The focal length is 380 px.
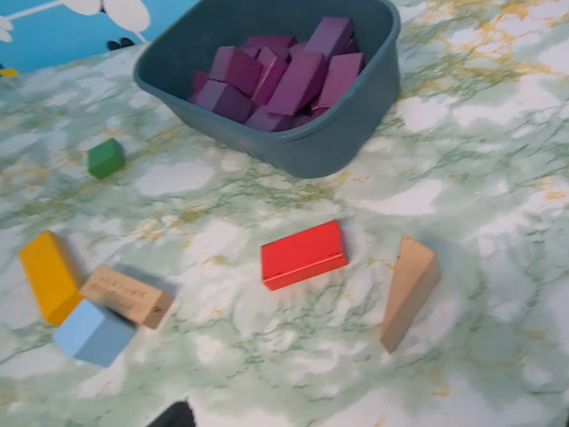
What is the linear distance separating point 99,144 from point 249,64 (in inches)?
8.52

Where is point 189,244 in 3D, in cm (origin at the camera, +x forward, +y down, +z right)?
(34.4, 2.3, -7.3)

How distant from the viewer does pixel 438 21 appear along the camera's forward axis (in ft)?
1.239

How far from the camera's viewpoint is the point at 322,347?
0.250 m

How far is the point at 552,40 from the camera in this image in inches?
12.07

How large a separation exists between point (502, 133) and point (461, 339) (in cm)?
16.0

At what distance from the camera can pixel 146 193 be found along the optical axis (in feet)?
1.306

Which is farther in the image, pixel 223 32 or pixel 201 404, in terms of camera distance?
pixel 223 32

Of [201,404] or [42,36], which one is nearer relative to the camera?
[201,404]

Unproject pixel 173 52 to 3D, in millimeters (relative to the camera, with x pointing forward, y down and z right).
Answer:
(427, -156, -109)

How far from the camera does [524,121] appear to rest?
275mm

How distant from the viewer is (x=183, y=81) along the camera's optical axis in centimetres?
44.0

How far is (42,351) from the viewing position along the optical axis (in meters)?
0.342

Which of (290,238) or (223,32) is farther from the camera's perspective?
(223,32)

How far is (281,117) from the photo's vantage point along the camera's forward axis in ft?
1.022

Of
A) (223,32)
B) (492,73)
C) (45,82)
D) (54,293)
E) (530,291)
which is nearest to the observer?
(530,291)

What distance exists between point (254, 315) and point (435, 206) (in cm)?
15.1

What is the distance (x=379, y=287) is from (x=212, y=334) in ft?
0.404

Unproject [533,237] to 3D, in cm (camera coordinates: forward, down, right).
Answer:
(22.7, 1.5, 16.6)

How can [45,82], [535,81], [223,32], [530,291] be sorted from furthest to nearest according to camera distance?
1. [45,82]
2. [223,32]
3. [535,81]
4. [530,291]

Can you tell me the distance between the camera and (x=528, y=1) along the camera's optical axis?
0.345m

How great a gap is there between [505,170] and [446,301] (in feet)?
0.352

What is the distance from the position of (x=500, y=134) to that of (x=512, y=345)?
15.8 cm
